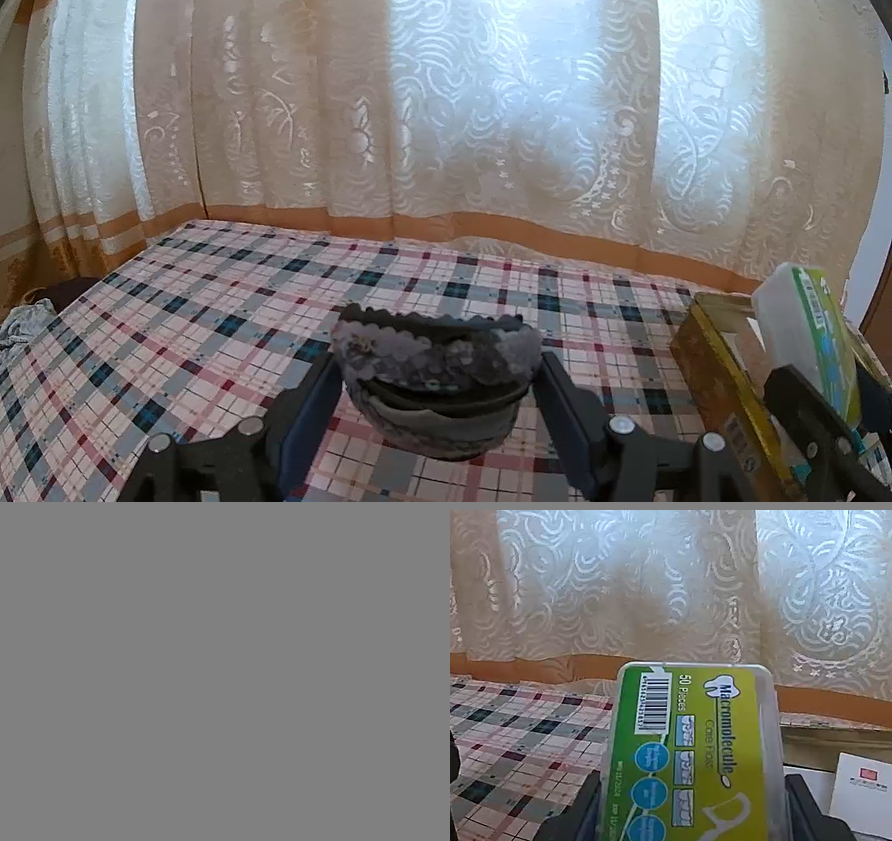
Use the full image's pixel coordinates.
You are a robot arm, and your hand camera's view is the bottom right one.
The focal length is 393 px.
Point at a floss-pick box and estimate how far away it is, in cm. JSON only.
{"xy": [695, 783], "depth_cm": 10.0}
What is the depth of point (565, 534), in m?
0.373
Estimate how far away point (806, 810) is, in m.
0.093
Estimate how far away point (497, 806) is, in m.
0.245
